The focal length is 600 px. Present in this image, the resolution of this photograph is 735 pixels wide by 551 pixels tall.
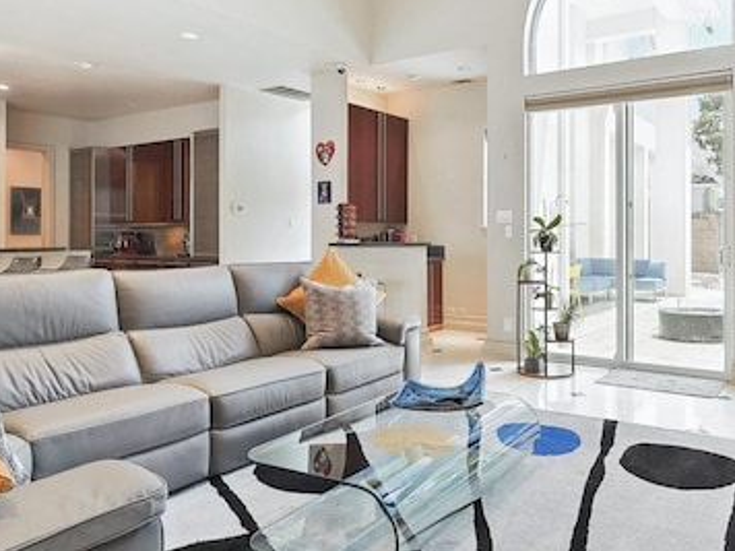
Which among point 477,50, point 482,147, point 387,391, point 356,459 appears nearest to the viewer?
point 356,459

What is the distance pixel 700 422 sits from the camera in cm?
346

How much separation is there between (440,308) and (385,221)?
49.2 inches

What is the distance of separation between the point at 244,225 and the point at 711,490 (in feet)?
19.8

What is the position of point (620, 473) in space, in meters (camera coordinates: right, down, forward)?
(1.20, 0.94, 2.78)

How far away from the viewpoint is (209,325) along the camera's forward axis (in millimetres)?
3752

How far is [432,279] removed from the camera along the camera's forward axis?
706 centimetres

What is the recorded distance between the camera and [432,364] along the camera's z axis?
17.4 feet

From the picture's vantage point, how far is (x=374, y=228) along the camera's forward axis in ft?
24.8

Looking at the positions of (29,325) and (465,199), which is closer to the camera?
(29,325)

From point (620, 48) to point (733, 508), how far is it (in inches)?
153

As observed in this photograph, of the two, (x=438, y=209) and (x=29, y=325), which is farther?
(x=438, y=209)

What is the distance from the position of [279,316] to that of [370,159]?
3.40m

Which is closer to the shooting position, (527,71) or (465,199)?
(527,71)

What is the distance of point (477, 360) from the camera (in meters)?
5.44

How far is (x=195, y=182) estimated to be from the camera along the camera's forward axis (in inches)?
318

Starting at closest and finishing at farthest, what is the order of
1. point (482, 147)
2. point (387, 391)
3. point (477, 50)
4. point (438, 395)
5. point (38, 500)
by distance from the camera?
point (38, 500) < point (438, 395) < point (387, 391) < point (477, 50) < point (482, 147)

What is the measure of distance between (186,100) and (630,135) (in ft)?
19.4

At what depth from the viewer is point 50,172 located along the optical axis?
9.65m

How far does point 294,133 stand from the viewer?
805 centimetres

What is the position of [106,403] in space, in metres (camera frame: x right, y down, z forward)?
(-1.06, 0.52, 2.75)

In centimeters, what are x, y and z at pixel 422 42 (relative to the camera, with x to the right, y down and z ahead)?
(56, -234, 589)

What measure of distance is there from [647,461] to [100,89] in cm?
749
